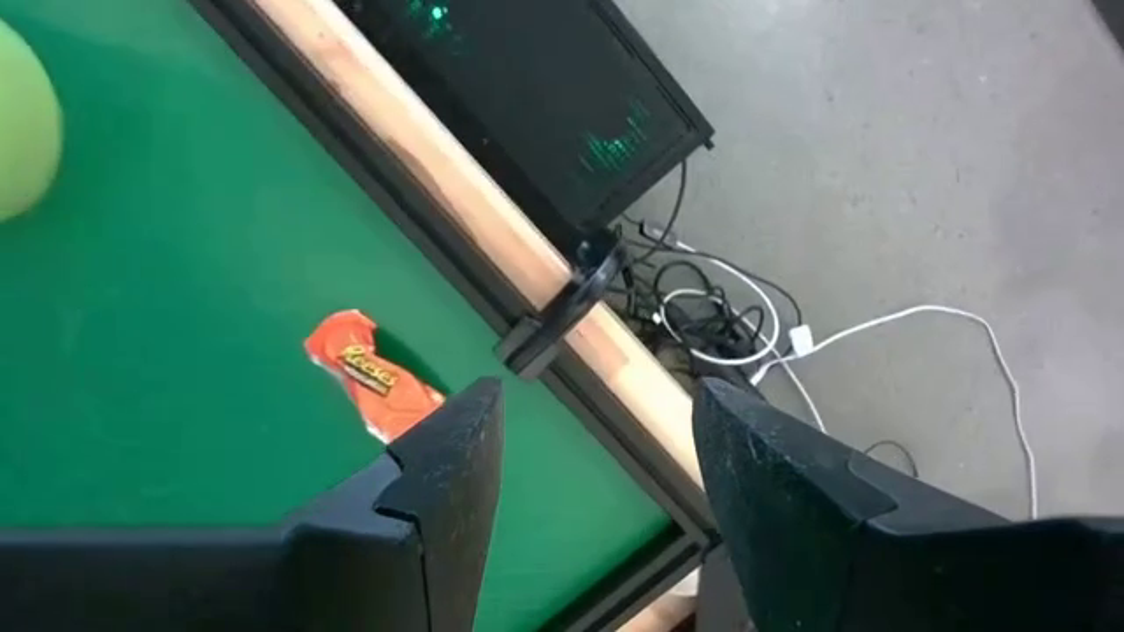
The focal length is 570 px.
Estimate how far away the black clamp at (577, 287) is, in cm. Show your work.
True size ≈ 8.1 cm
Opposite edges: (510, 369), (617, 239)
Size in the image = √((617 - 510)² + (369 - 239)²) = 168 px
Depth = focal length × true size / size in the image = 570 × 8.1 / 168 = 27.5 cm
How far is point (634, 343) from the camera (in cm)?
30.8
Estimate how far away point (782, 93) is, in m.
1.066
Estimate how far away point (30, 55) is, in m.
0.257
